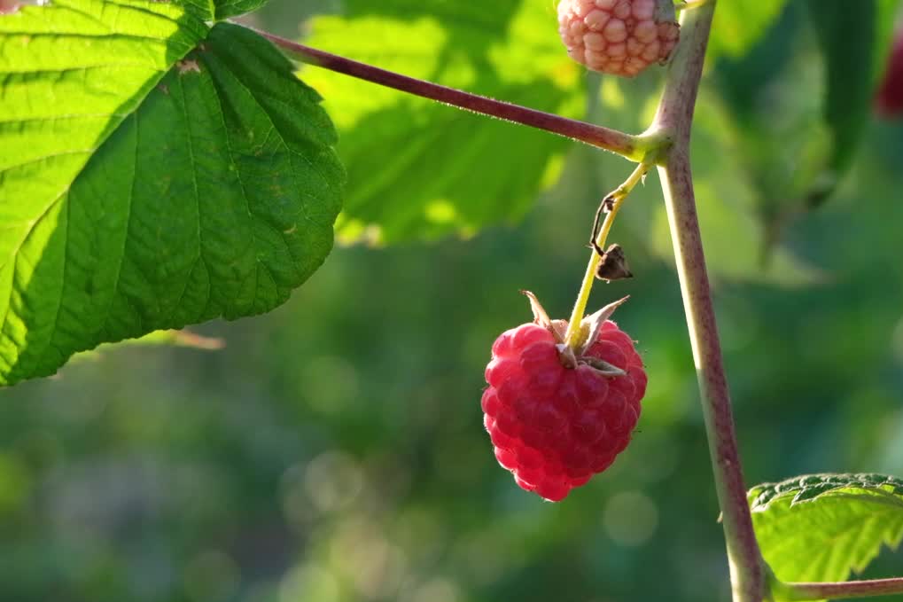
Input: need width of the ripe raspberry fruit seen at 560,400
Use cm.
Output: 1.9 centimetres or so.
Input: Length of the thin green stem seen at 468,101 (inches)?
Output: 1.8 inches end to end.
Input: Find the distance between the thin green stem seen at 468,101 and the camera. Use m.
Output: About 0.189 metres from the camera.
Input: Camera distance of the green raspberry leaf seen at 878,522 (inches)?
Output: I'd say 8.9 inches.
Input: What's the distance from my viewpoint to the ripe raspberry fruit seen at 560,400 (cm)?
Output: Depth: 20.8 centimetres.
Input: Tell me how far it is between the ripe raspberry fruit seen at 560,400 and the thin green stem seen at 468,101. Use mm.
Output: 40 millimetres or so.
